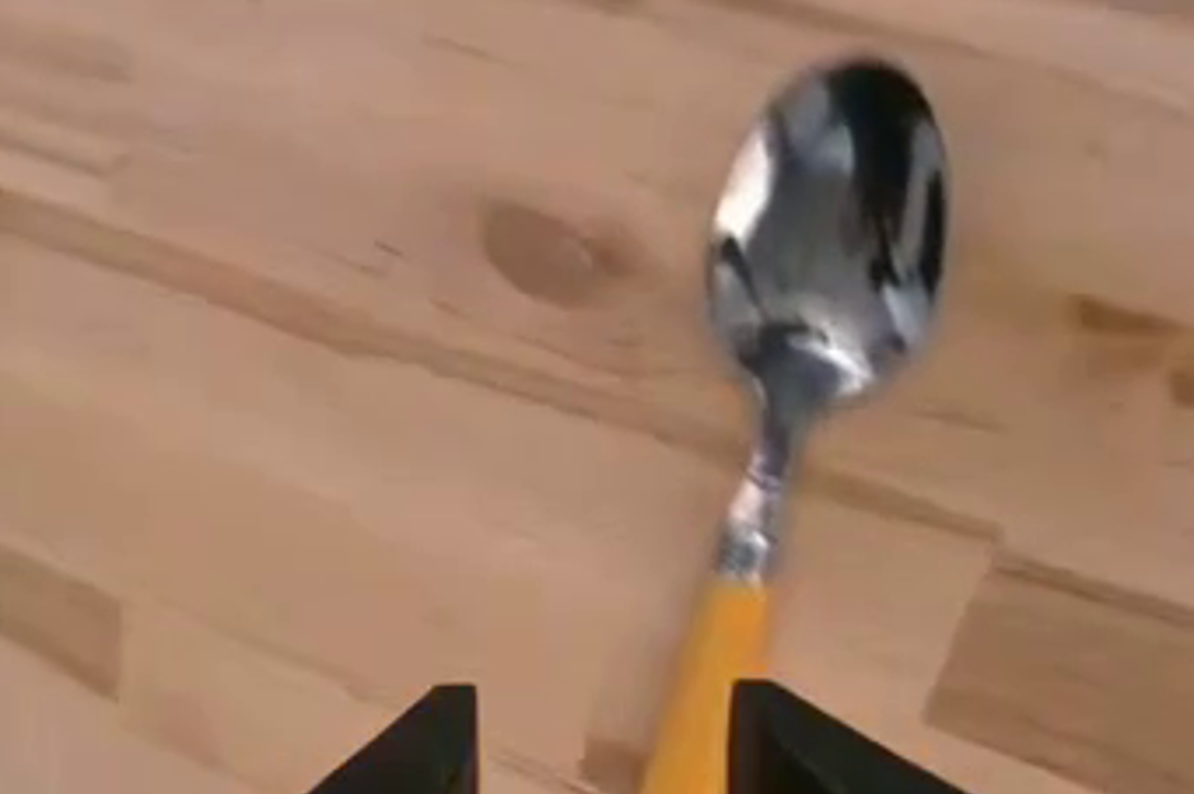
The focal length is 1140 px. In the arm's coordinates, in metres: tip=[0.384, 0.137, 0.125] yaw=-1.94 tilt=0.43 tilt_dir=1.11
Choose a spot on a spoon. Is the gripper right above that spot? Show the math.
Spoon: pixel (824, 267)
Where the gripper would land: (841, 440)
Error right in the image ≈ -0.004 m
Error up in the image ≈ 0.034 m
Image right, in the arm's axes = (cos(yaw), sin(yaw)) = (cos(-1.94), sin(-1.94)) = (-0.361, -0.933)
Image up, in the arm's axes = (-sin(yaw), cos(yaw)) = (0.933, -0.361)
Move = error right × image right + error up × image up = -0.004 × (-0.361, -0.933) + 0.034 × (0.933, -0.361) = (0.033, -0.009) m
Target = tip + move = (0.384, 0.137) + (0.033, -0.009) = (0.417, 0.128) m
Distance to move = √(0.033² + (-0.009)²) = 0.034 m
Lined up (within 0.02 m)? 0.034 ≥ 0.02, so no
